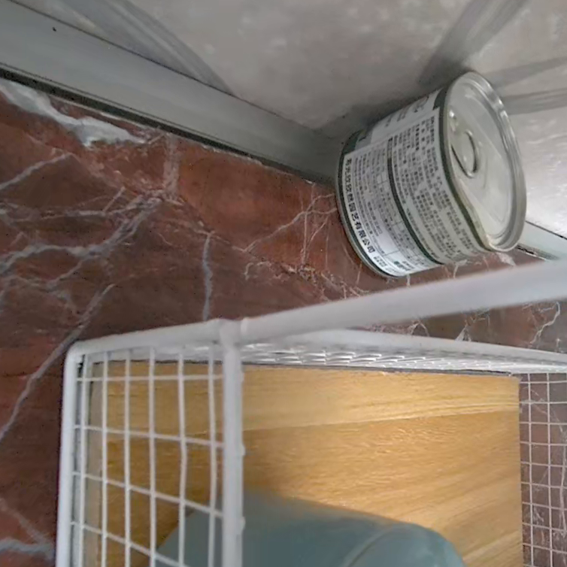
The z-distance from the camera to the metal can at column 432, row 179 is 0.209 meters.
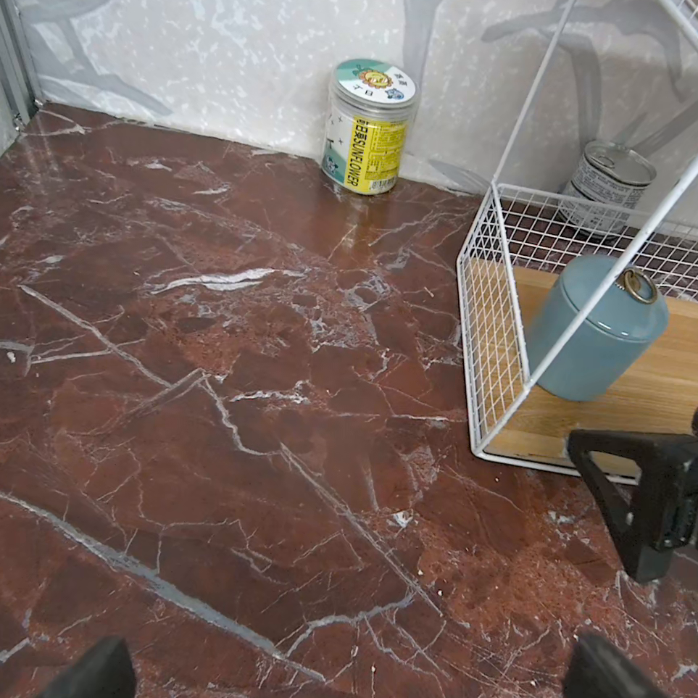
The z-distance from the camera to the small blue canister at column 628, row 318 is 0.316 meters.
